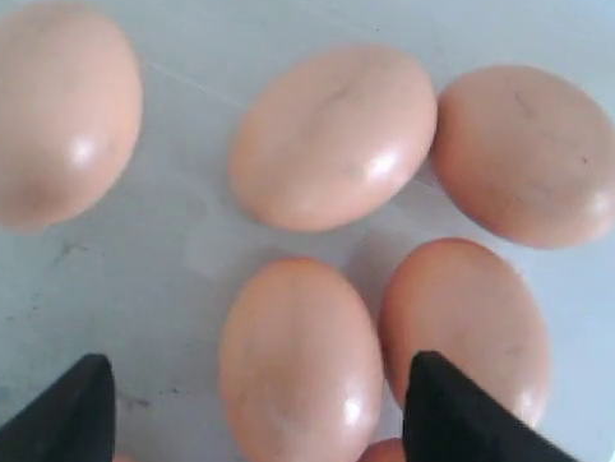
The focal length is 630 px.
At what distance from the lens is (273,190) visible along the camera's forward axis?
15.0cm

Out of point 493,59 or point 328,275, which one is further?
point 493,59

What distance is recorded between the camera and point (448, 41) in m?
0.20

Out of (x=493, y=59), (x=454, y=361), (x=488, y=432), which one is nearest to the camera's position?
(x=488, y=432)

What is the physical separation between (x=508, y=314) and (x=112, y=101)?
0.11 m

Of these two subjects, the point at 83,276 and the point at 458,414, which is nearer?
the point at 458,414

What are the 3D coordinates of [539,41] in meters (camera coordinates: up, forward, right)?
(0.061, 0.208, 0.074)

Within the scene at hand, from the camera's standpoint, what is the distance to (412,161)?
0.15 metres

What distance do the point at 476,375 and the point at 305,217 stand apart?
0.180ft

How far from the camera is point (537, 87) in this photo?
163mm

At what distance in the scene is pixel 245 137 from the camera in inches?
6.10

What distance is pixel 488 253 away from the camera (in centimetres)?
16.9

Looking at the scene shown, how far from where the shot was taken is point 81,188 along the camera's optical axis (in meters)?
0.14

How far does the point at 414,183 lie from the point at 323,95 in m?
0.06

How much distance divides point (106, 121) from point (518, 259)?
0.13m

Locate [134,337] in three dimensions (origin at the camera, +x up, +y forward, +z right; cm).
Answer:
(-3.1, 18.0, -5.0)

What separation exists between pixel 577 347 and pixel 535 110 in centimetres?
8.8

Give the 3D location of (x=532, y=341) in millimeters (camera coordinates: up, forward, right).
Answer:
(-27, 158, 55)

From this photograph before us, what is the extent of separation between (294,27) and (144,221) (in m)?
0.07

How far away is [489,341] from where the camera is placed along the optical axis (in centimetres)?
15.6

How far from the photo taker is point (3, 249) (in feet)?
0.57

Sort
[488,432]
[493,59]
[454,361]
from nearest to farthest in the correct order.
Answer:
[488,432] → [454,361] → [493,59]

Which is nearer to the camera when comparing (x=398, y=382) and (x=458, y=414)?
(x=458, y=414)
